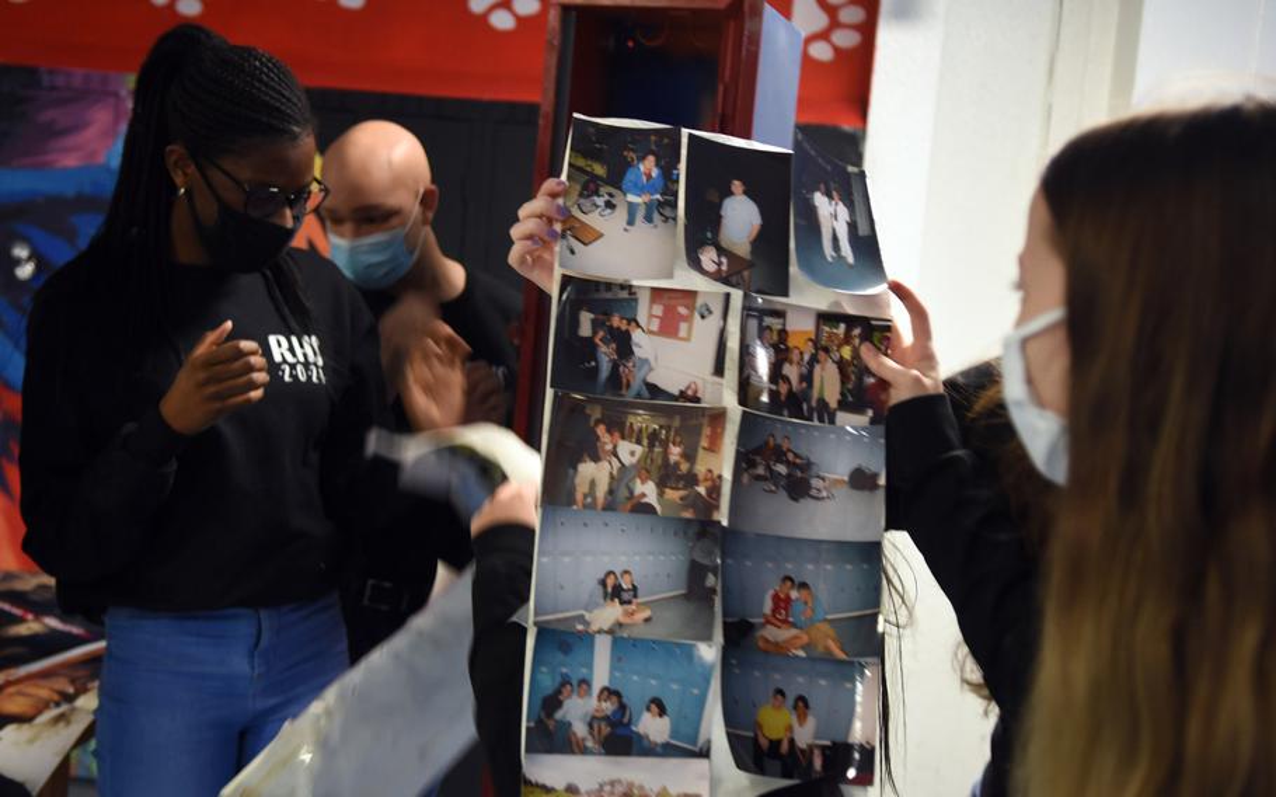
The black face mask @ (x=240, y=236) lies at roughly 1.72 m from the camera.
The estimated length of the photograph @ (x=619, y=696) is 0.15 m.
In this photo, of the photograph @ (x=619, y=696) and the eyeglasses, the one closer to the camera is the photograph.
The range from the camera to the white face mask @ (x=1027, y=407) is 1.27 m.
